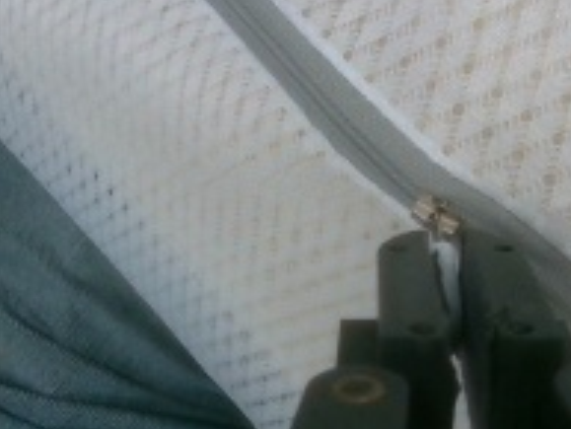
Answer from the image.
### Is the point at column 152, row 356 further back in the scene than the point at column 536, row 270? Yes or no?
yes

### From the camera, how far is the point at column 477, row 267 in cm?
The camera is 9.1 cm from the point at column 477, row 267.

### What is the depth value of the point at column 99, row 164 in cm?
Depth: 19.7 cm.

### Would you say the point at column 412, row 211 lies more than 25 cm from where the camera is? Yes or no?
no

